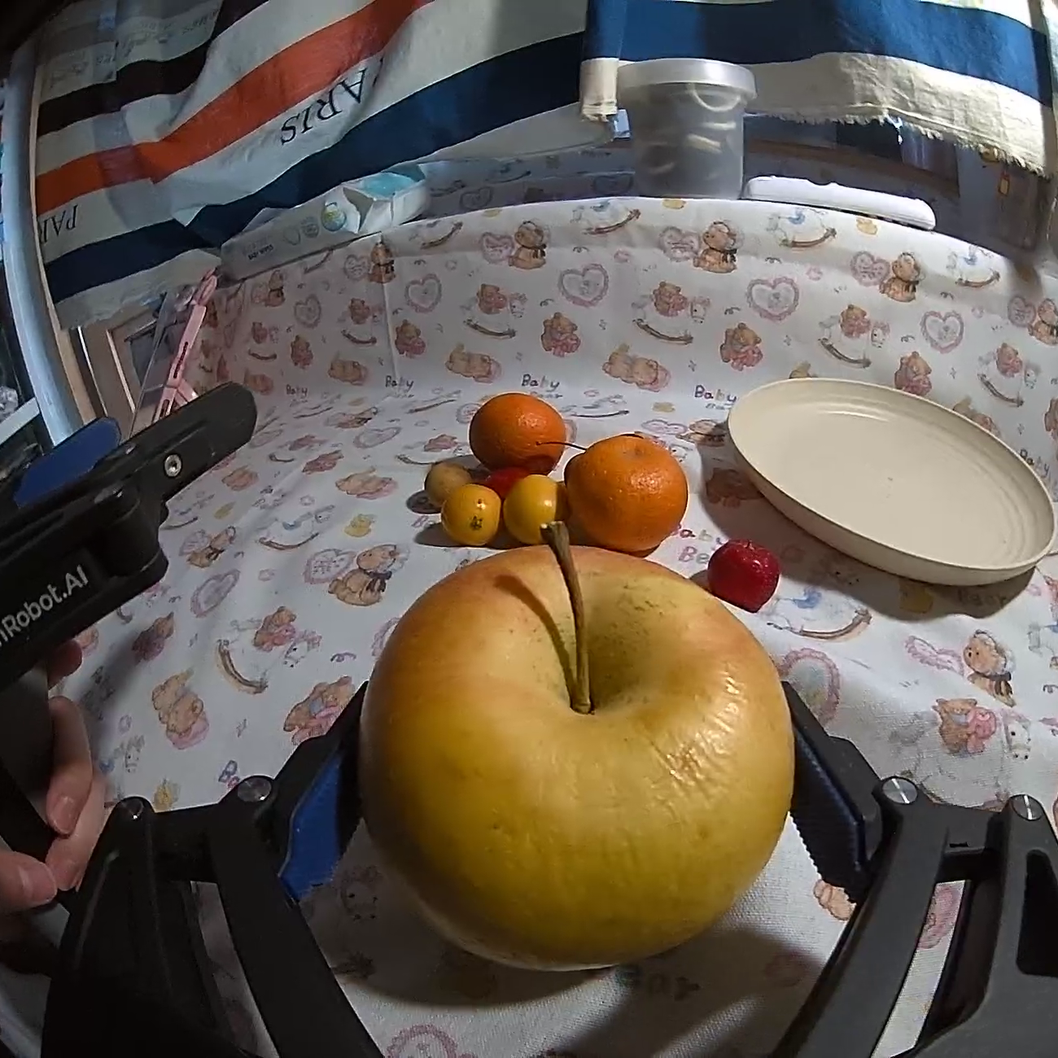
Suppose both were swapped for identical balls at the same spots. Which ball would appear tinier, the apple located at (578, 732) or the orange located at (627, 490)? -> The orange.
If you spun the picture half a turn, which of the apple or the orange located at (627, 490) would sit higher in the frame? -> The apple.
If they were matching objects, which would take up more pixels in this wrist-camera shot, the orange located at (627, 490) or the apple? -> The apple.
